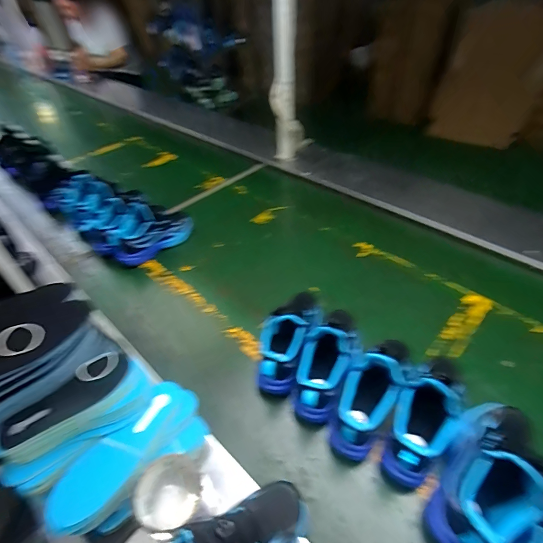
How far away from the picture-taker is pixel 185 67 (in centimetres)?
240.6

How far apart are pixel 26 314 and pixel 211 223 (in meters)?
0.570

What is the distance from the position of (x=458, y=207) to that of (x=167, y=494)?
0.937m

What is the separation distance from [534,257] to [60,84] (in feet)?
8.084

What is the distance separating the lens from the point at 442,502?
0.454 metres

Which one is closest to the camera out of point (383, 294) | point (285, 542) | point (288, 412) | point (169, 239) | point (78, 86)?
point (285, 542)

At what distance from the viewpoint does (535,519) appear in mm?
400

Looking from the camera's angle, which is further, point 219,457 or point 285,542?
point 219,457

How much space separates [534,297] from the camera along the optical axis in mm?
776

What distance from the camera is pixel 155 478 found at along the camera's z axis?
17.23 inches

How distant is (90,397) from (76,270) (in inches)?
21.60

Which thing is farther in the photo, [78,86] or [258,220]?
[78,86]

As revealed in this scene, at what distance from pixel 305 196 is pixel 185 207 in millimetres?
385

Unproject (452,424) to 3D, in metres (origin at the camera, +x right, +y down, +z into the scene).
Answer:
(0.253, 0.215, 0.473)

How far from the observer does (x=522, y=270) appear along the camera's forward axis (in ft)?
2.689

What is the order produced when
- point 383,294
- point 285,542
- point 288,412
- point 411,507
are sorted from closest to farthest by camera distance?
1. point 285,542
2. point 411,507
3. point 288,412
4. point 383,294

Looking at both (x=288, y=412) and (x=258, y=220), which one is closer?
(x=288, y=412)

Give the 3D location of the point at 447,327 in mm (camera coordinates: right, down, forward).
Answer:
(371, 118, 714)

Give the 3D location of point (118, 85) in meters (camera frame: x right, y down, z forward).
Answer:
(-0.847, -1.033, 1.879)

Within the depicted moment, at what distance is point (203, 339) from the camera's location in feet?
2.360

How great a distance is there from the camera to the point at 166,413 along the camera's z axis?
1.621 feet

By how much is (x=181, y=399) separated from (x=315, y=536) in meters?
0.265

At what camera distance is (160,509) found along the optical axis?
42.8cm
